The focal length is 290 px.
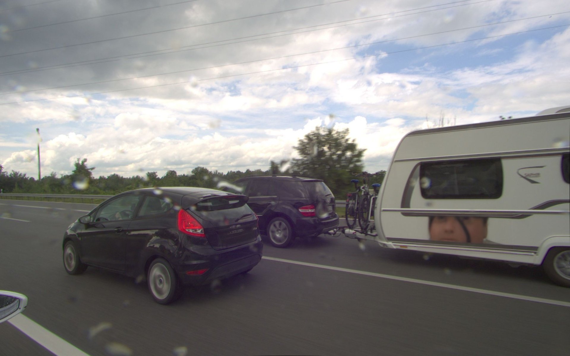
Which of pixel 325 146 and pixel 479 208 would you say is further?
pixel 325 146

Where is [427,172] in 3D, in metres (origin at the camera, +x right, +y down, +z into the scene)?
(2.50, -0.19, 5.13)

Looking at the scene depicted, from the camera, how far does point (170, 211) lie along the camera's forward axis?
480 cm

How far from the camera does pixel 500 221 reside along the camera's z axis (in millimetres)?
4657

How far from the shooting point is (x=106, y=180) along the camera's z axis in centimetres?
4596

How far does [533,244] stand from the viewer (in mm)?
4422

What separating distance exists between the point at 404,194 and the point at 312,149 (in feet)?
44.9

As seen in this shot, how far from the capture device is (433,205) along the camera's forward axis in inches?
203

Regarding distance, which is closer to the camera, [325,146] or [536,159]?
[536,159]

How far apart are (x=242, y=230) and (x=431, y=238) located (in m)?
3.71

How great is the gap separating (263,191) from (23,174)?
75.0 m

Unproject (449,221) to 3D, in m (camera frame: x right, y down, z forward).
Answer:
(2.82, 0.63, 5.01)

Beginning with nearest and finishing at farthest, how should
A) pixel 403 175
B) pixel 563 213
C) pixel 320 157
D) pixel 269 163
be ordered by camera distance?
pixel 563 213
pixel 403 175
pixel 320 157
pixel 269 163

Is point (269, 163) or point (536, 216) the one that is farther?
point (269, 163)

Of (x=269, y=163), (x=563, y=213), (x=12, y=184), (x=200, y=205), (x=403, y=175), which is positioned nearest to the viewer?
(x=200, y=205)

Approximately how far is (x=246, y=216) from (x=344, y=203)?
3590mm

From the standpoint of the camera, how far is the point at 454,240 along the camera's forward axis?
4951mm

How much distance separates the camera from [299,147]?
19.2m

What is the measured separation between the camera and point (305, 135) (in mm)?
19711

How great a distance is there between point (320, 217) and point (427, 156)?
8.07 ft

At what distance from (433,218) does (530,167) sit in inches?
62.1

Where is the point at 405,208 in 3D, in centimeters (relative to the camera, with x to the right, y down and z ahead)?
(249, 51, 607)

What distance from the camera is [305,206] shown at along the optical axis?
663cm
